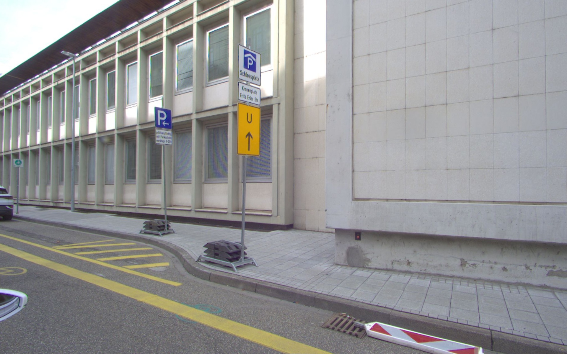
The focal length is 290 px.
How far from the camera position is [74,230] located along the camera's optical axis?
10.7 meters

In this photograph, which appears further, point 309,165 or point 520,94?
point 309,165

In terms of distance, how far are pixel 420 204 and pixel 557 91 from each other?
7.57 ft

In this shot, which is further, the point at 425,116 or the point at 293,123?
the point at 293,123

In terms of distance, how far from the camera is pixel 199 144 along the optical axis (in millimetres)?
11575

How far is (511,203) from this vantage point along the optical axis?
424cm

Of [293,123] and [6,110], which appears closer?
[293,123]

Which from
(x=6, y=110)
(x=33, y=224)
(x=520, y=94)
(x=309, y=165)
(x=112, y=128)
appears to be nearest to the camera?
(x=520, y=94)

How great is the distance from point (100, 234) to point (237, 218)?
4.56m

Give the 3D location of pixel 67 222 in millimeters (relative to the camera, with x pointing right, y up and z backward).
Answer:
(-8714, -1550, -11664)

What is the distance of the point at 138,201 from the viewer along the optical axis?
1351 centimetres

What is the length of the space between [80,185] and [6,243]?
32.9ft

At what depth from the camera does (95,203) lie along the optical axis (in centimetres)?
1570

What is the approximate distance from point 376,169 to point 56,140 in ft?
69.9

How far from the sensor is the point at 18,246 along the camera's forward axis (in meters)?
7.39

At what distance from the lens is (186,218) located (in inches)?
470

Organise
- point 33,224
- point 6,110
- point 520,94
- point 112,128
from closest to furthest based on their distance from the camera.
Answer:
point 520,94
point 33,224
point 112,128
point 6,110

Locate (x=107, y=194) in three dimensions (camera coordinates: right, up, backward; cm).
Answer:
(-952, -65, -1564)

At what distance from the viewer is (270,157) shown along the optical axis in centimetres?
984

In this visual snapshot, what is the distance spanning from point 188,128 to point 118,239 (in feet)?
17.1

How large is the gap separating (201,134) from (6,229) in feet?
25.0

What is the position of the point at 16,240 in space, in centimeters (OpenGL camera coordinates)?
(-753, -158, -818)

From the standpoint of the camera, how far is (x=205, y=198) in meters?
11.5
